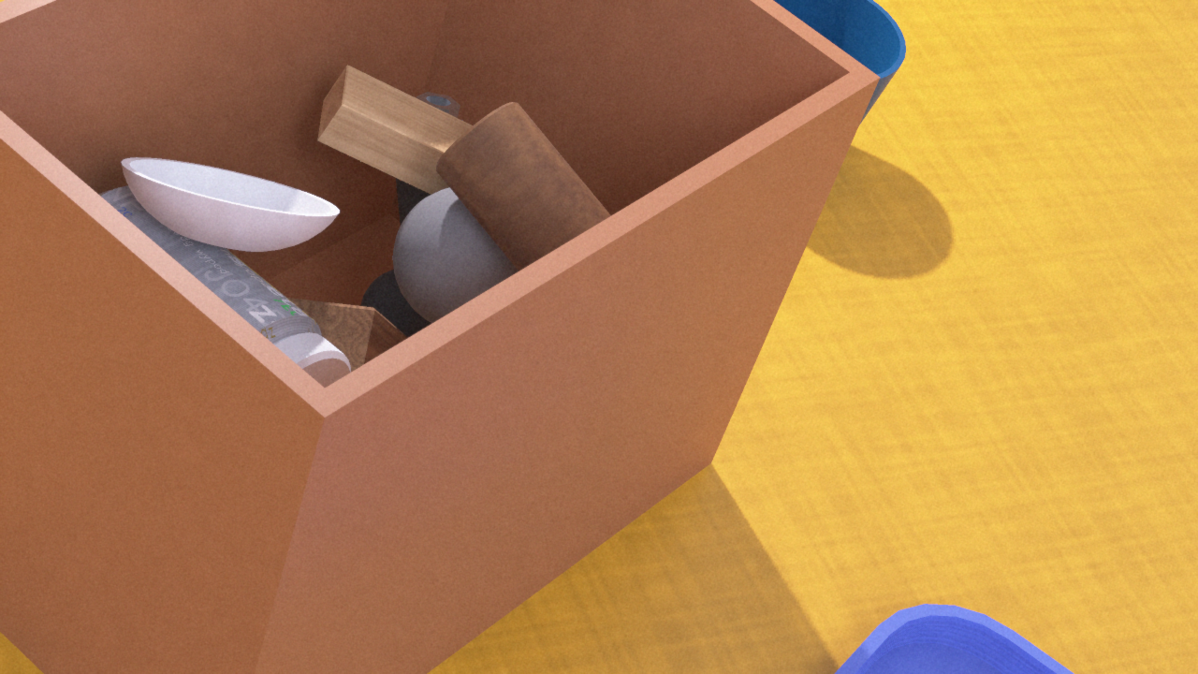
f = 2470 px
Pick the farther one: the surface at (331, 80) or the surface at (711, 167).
the surface at (331, 80)
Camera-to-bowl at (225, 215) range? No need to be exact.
around 0.85 meters
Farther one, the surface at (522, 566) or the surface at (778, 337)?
the surface at (778, 337)
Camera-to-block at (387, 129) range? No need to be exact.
around 0.96 meters
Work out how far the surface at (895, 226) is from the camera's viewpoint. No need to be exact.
around 1.23 meters
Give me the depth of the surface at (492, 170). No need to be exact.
around 0.91 meters
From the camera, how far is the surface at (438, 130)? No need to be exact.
around 0.98 meters
